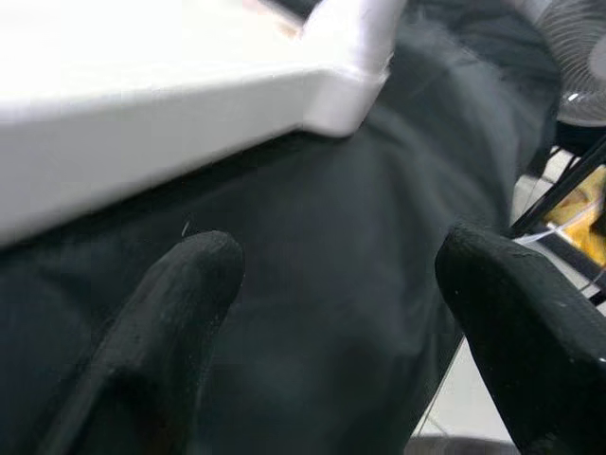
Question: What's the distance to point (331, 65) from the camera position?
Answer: 19.1 centimetres

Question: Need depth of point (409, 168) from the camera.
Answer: 23.8 centimetres

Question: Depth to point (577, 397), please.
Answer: 5.7 centimetres

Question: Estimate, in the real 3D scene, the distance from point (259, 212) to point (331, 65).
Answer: 8.4 centimetres

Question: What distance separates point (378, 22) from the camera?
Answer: 18.1 centimetres

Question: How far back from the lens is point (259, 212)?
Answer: 17.0 centimetres

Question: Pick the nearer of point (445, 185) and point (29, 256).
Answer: Point (29, 256)

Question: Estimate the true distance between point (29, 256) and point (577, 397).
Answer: 13.7 centimetres

